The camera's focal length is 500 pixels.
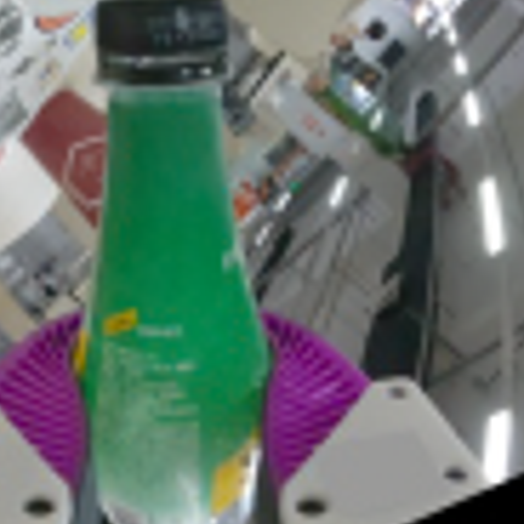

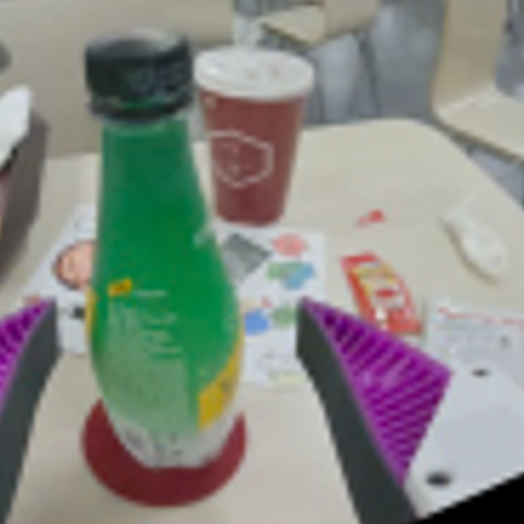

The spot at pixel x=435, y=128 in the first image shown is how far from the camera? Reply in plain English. Roughly 6.7 meters from the viewpoint.
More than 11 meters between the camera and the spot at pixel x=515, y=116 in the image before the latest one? no
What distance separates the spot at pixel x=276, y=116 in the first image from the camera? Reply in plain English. It's about 6.7 meters away.
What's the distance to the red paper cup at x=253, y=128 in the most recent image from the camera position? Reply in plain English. Maybe 0.3 meters.
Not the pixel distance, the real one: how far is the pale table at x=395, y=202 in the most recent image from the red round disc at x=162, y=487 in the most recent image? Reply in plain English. The distance is about 0.3 meters.
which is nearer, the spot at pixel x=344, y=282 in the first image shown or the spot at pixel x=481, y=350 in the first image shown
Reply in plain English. The spot at pixel x=481, y=350 in the first image shown is closer.
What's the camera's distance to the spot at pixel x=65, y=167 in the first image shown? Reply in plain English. About 0.3 meters from the camera.
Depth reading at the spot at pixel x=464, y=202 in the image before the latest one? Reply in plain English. I'd estimate 5.6 meters.
